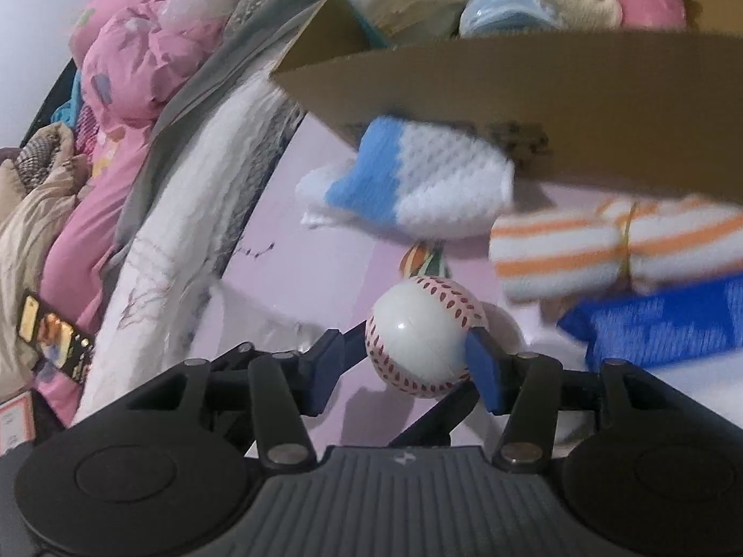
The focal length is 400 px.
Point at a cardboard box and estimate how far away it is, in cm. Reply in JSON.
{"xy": [725, 108], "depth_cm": 10.4}
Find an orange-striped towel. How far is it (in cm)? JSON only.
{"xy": [552, 254], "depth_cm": 15.3}
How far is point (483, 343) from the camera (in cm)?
11.0
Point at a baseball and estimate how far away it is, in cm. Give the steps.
Pixel: (418, 326)
Opposite edges: (403, 390), (443, 278)
Span in pixels = sqrt((443 - 403)^2 + (390 - 278)^2) = 119 px
True span: about 4.0 cm
Depth = focal length * true span / span in pixels = 400 * 4.0 / 119 = 13.4 cm
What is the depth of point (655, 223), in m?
0.14
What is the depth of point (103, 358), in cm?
32.4
